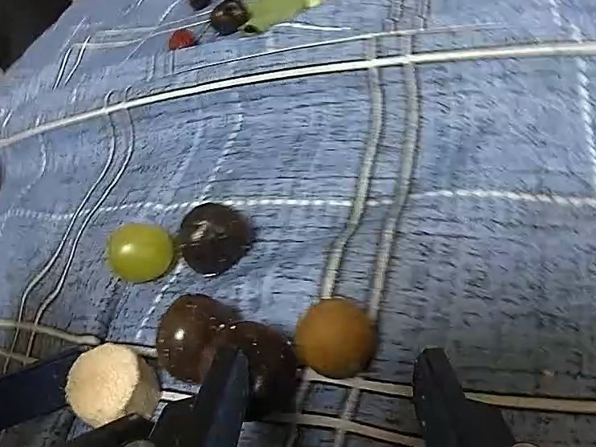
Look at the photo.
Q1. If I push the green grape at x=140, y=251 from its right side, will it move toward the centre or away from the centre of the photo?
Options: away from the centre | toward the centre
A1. away from the centre

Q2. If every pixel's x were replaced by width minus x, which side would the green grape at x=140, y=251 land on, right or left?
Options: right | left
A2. right

